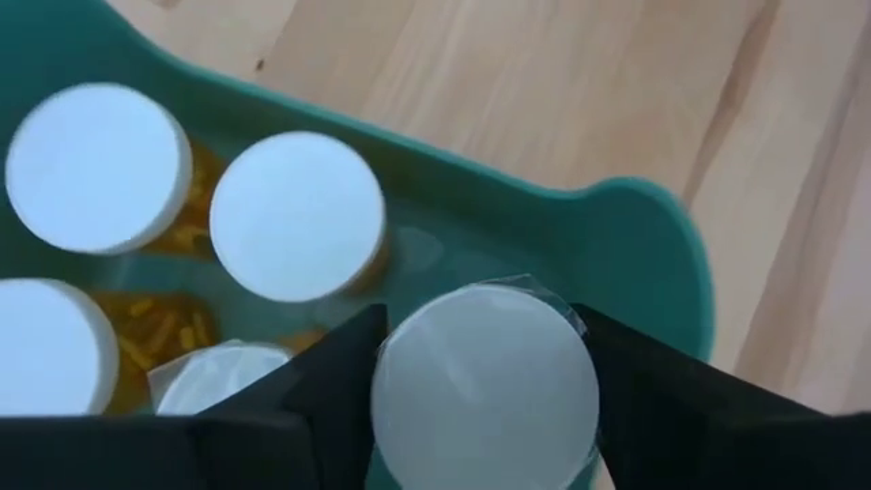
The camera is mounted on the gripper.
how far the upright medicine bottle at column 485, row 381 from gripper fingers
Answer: 26 mm
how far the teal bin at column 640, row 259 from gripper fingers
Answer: 50 mm
